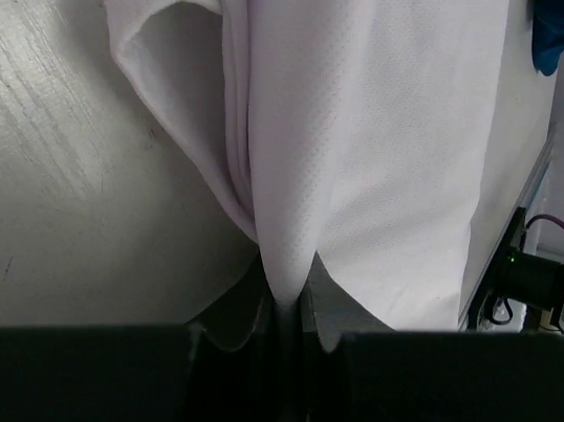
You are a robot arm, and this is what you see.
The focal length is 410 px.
What's the z-distance of the surface at <200, 31> from the camera, in cm? Answer: 9.9 cm
Which one is closer to the lens, the surface at <410, 71> or the surface at <232, 4>, in this image? Answer: the surface at <232, 4>
Is the surface at <544, 352> nearer to the point the photo was taken from than the surface at <307, 125>? Answer: yes
Of the two, the surface at <400, 256> and the surface at <144, 71>, which one is farther back? Answer: the surface at <400, 256>
distance the surface at <307, 125> and the surface at <144, 71>
Give it in cm. Answer: 3.7 cm
I want to know how far the surface at <232, 4> is from the surface at <544, 352>. Give it in cm. Answer: 8.5 cm
